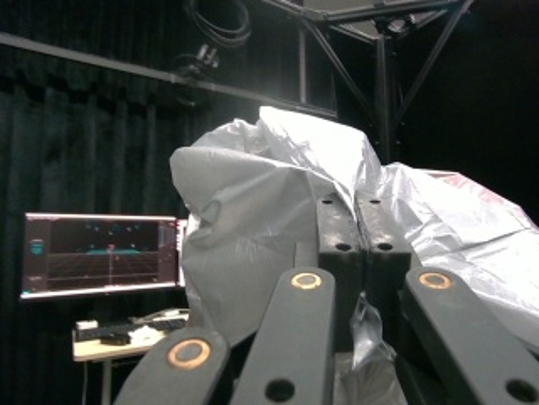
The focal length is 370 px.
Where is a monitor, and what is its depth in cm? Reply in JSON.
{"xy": [103, 253], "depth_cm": 161.7}
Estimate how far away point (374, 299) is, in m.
0.08
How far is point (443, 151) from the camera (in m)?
1.47
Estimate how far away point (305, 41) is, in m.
2.65
